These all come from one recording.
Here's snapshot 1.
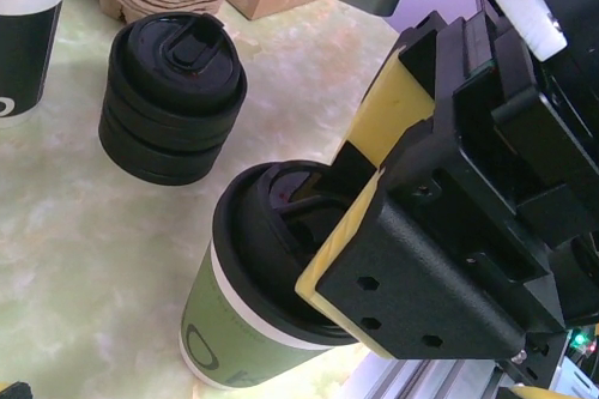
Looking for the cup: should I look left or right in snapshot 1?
left

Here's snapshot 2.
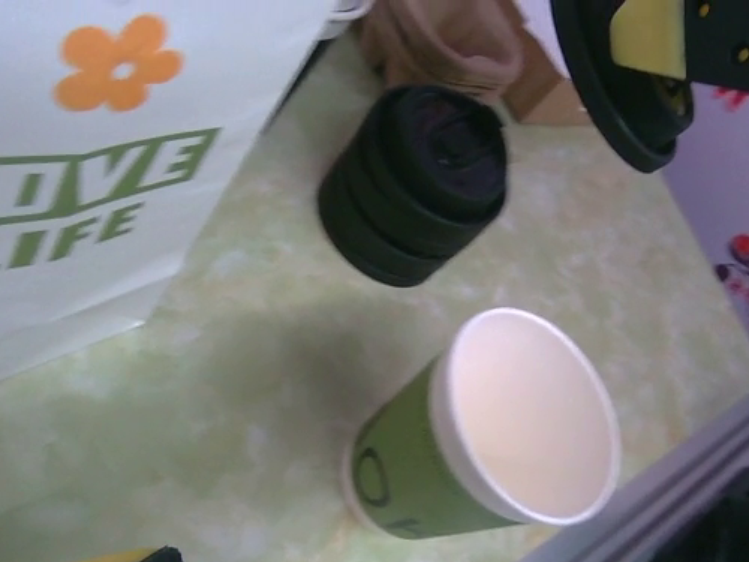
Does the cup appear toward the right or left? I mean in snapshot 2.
right

